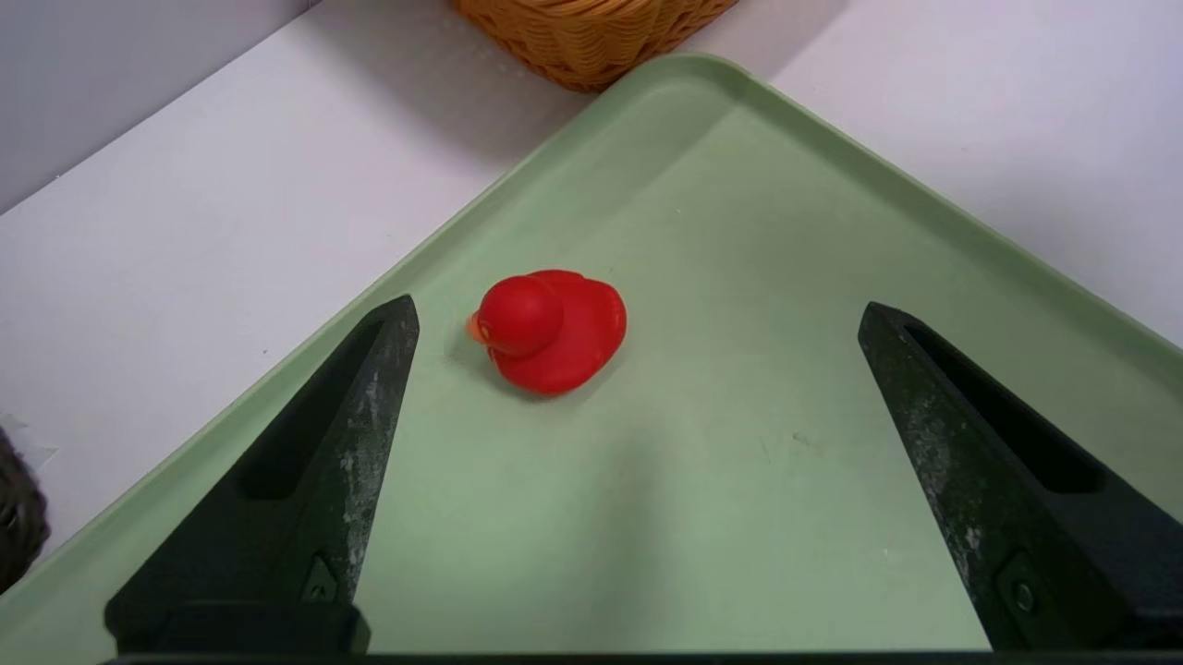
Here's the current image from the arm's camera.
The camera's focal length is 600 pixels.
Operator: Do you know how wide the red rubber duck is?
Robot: ~4.6 centimeters
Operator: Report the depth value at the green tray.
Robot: ~20.3 centimeters
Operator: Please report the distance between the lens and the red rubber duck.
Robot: ~19.4 centimeters
